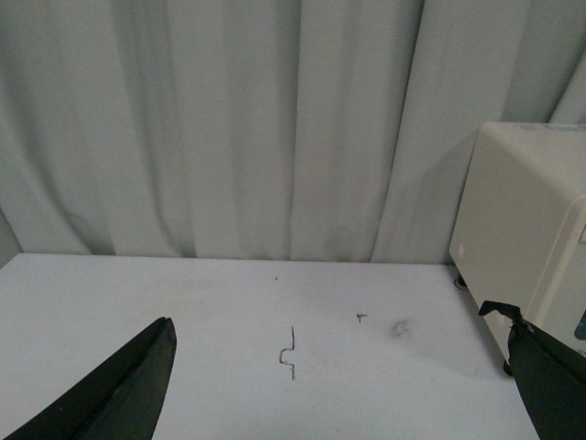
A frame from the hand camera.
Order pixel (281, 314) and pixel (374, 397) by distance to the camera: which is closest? pixel (374, 397)
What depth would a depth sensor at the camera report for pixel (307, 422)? approximately 353 millimetres
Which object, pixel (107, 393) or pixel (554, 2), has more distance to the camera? pixel (554, 2)
